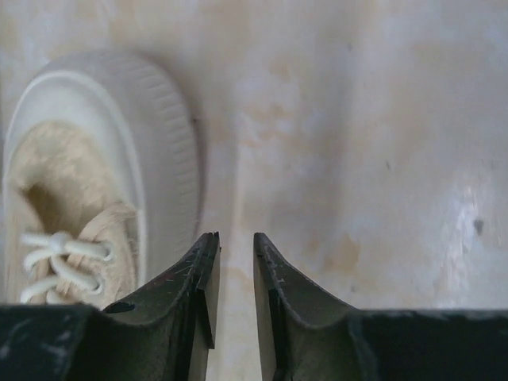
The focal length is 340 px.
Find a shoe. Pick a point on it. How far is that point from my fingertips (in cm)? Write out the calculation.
Where the fingertips would meet: pixel (233, 240), depth ≈ 14.9 cm
Shoe: pixel (101, 178), depth ≈ 15.1 cm
Forward = object depth − fingertip depth = 15.1 − 14.9 = 0.2 cm
Right of the fingertips ≈ -5.9 cm
Down from the fingertips ≈ -2.7 cm
Straight-line distance = √(forward² + right² + down²) = √(0.2² + (-5.9)² + (-2.7)²) = 6.5 cm
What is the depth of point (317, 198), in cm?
16.5
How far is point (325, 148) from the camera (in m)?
0.160
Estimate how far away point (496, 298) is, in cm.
14.5
